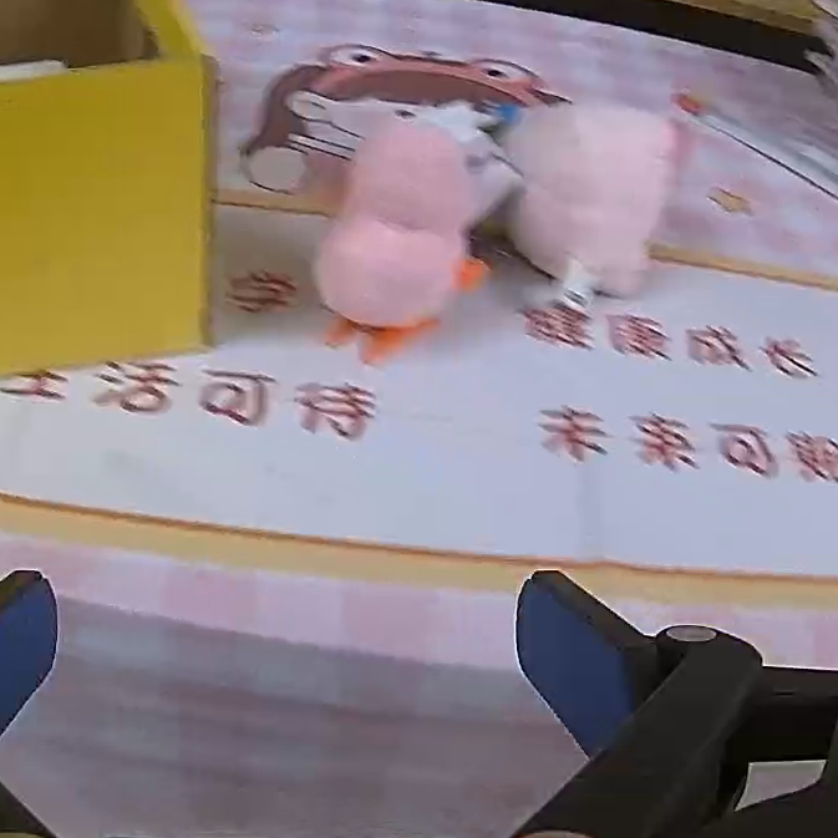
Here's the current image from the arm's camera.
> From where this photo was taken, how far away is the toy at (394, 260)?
32.4 cm.
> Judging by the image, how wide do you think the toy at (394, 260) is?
5.9 cm.
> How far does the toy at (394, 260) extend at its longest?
9.2 cm.
